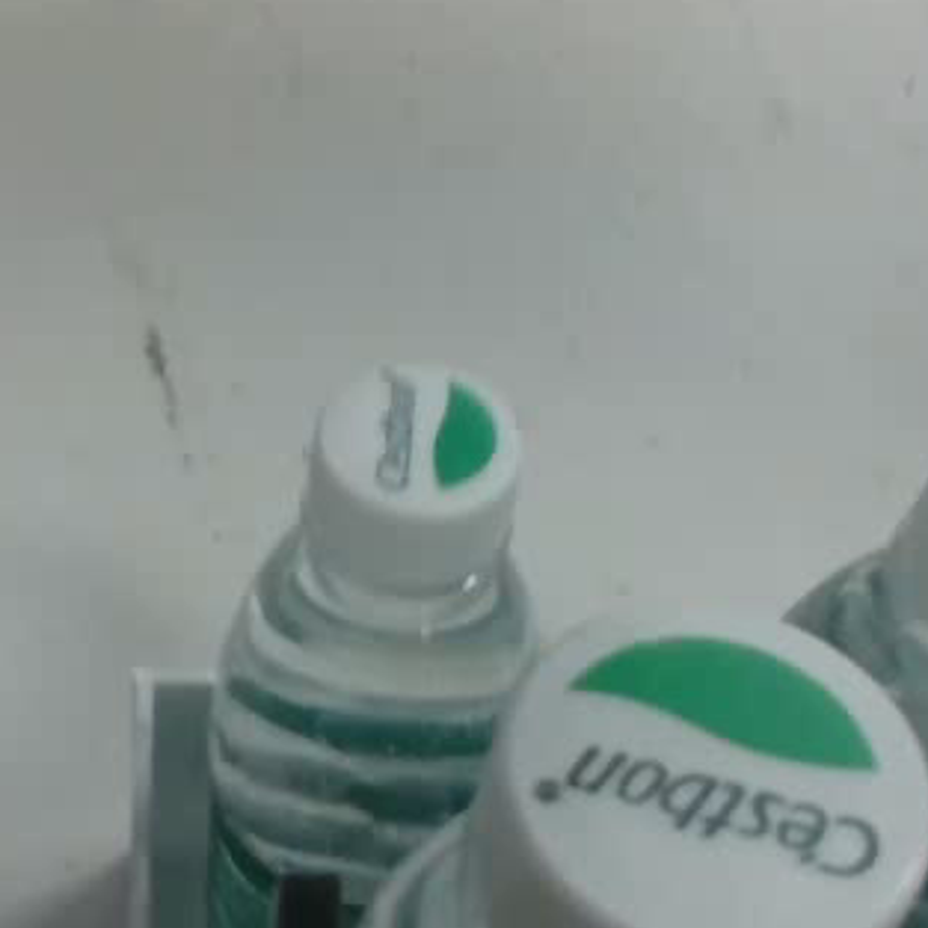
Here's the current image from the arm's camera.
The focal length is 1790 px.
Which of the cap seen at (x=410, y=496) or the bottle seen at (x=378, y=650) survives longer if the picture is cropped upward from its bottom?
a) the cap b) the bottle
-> a
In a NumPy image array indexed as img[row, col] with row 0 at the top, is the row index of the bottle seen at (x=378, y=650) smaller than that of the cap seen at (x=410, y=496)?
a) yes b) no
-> b
